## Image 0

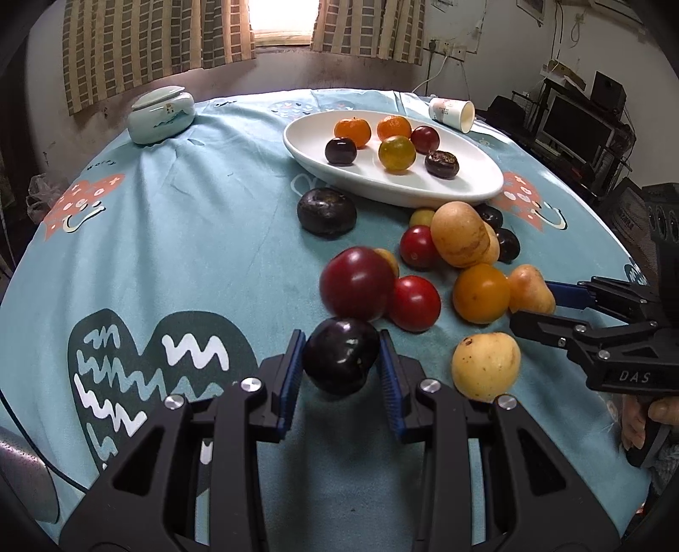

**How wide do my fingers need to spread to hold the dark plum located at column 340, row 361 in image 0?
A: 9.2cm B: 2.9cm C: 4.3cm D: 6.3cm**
B

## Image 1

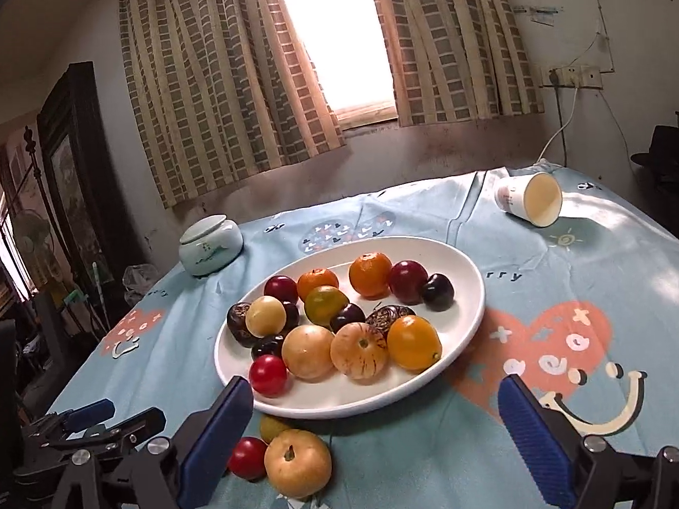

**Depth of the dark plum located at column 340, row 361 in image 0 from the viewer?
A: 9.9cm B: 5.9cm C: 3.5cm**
A

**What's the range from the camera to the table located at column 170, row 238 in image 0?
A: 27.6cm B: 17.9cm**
B

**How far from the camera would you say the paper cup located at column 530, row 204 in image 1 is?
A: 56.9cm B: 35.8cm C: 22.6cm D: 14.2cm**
B

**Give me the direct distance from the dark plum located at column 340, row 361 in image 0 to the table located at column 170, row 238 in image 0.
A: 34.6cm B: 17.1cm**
B

